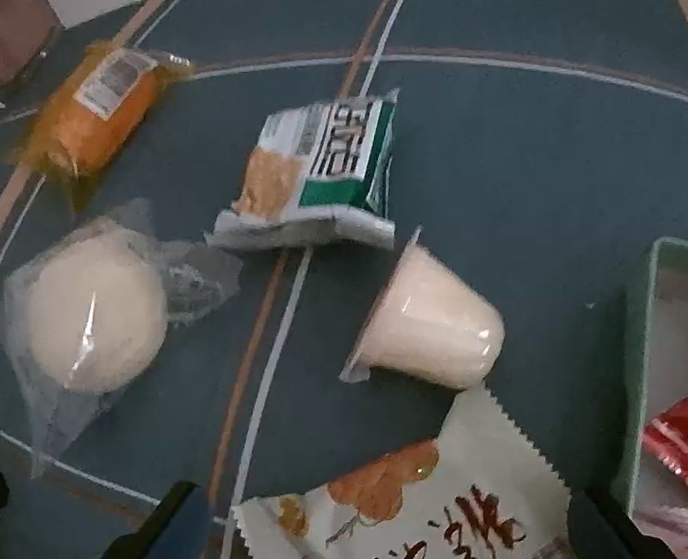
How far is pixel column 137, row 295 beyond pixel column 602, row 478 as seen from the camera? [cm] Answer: 3.1 centimeters.
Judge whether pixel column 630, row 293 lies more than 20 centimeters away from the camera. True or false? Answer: False.
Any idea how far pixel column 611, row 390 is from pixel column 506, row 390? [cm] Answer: 3.5 centimeters.
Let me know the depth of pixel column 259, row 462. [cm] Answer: 14.3 centimeters.
